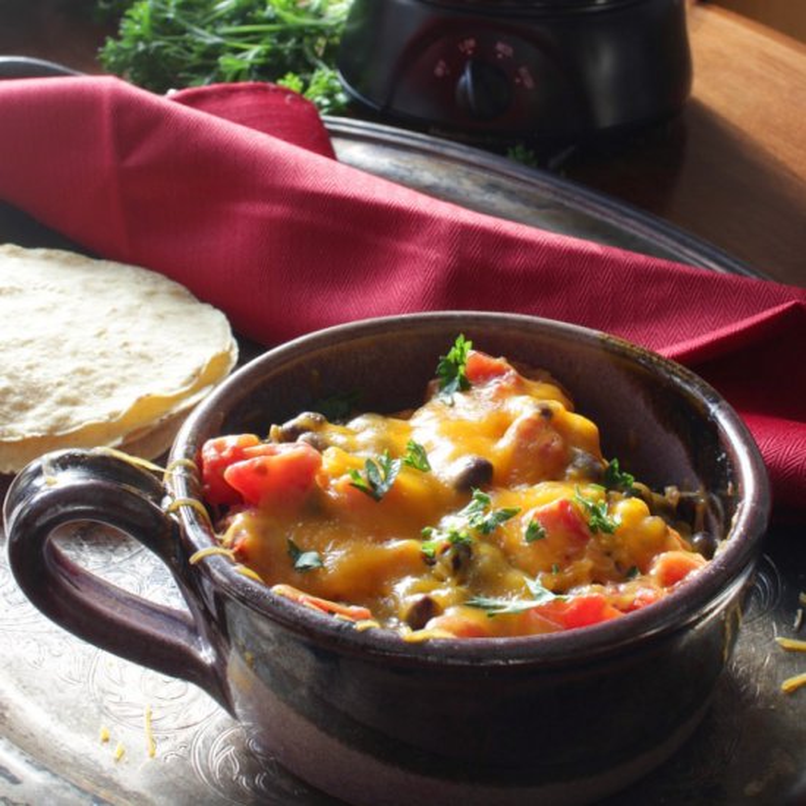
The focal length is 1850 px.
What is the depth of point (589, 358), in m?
0.443
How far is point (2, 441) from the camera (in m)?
0.485
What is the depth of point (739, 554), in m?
0.371
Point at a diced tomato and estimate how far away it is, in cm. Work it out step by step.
Pixel: (323, 604)
Edges: (273, 588), (371, 617)
Size in the image = sqrt((371 - 273)**2 + (617 - 588)**2) = 102 px
Physical size ~ 2.0 cm
Depth = focal length * physical size / size in the image = 1850 * 2.0 / 102 = 36.3 cm
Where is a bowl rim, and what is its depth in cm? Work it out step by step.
Pixel: (488, 649)
Edges: (172, 491), (765, 526)
Size in the image = sqrt((765 - 172)**2 + (526 - 491)**2) = 594 px
Physical size ~ 11.7 cm
Depth = focal length * physical size / size in the image = 1850 * 11.7 / 594 = 36.4 cm
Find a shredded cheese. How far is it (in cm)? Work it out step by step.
Pixel: (131, 459)
Edges: (93, 449), (164, 471)
Size in the image = sqrt((164 - 93)**2 + (471 - 449)**2) = 74 px
Physical size ~ 1.6 cm
Depth = focal length * physical size / size in the image = 1850 * 1.6 / 74 = 40.0 cm
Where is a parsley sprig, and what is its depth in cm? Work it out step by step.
Pixel: (515, 603)
Edges: (468, 605), (566, 597)
Size in the image = sqrt((566 - 468)**2 + (605 - 597)**2) = 98 px
Physical size ~ 2.0 cm
Depth = focal length * physical size / size in the image = 1850 * 2.0 / 98 = 37.8 cm
